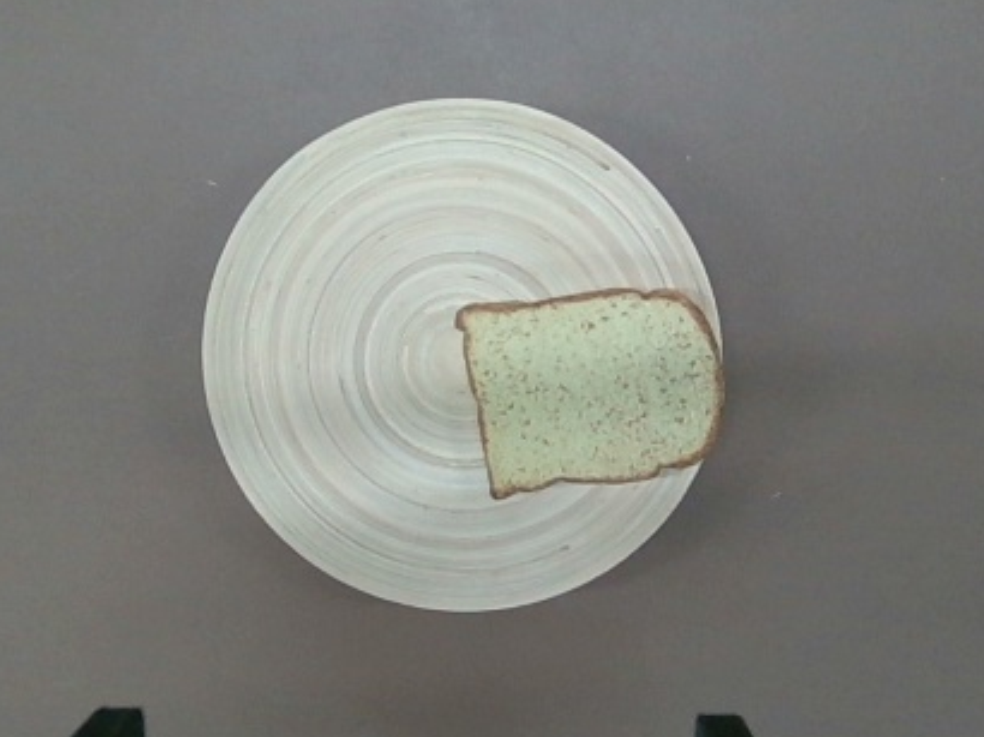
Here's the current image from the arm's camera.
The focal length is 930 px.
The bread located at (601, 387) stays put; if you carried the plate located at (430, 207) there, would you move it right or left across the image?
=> Right
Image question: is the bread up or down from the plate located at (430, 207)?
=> Down
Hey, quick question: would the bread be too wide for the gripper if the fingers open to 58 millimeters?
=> Yes
